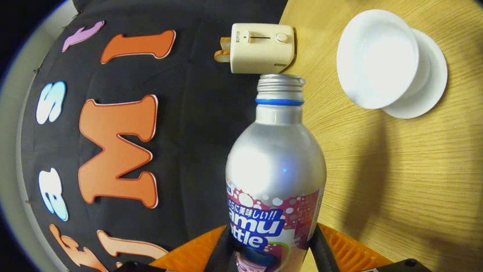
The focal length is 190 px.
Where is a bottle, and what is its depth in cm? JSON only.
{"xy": [276, 165], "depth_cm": 8.8}
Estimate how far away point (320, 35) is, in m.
0.275
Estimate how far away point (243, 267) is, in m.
0.117
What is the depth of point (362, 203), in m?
0.191
